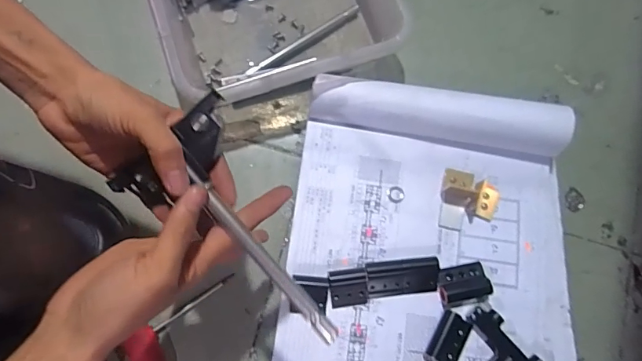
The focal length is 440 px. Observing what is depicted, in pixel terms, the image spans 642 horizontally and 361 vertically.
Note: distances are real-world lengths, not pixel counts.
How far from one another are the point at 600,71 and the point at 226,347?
0.56 meters

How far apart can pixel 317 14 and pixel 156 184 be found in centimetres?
34.2

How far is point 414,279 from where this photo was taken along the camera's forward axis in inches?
19.30

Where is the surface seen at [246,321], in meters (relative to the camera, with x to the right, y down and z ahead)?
(-0.080, 0.153, 0.481)

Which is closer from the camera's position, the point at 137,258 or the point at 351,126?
the point at 137,258

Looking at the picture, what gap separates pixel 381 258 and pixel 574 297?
22.2cm

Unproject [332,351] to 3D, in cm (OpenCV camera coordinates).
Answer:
(1.2, 18.2, 47.3)

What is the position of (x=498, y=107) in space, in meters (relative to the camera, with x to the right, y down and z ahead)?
(0.198, -0.082, 0.496)

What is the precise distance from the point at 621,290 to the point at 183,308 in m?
0.49

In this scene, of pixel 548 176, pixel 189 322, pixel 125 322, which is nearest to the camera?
pixel 125 322

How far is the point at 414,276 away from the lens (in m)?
0.49

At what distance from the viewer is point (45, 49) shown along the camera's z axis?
0.30 meters

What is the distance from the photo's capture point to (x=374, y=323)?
0.48 meters

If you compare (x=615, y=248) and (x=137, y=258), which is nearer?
(x=137, y=258)

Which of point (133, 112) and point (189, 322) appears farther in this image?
point (189, 322)

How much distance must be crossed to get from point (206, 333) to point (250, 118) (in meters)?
0.25

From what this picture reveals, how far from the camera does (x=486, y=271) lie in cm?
49.6

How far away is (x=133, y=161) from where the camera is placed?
33.4 centimetres

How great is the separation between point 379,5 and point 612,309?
0.44 meters

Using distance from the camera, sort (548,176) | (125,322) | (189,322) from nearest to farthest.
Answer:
(125,322) < (189,322) < (548,176)

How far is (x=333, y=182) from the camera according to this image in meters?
0.52

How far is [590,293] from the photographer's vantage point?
502 millimetres

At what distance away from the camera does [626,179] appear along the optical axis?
52.7 centimetres
